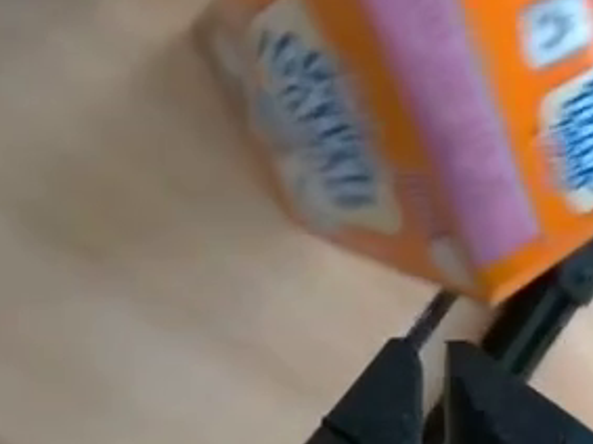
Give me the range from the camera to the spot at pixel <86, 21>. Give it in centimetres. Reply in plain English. From the viewpoint of this photo, the spot at pixel <86, 21> is 20.8 centimetres away.
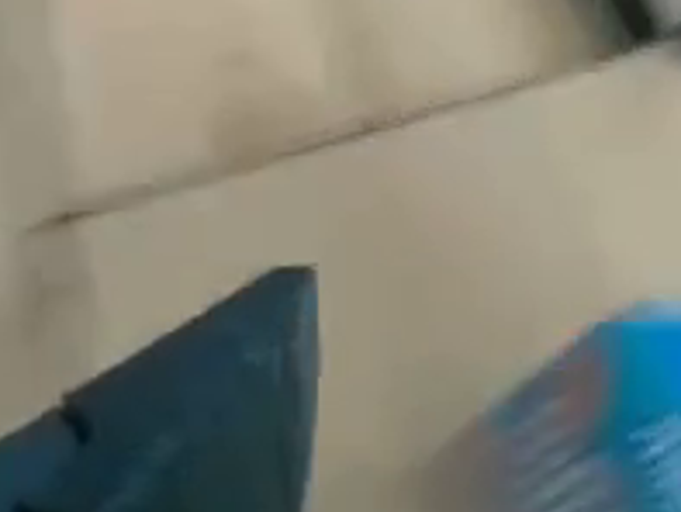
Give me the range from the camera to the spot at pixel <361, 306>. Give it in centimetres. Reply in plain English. From the viewpoint of this photo, the spot at pixel <361, 306> is 29.5 centimetres away.
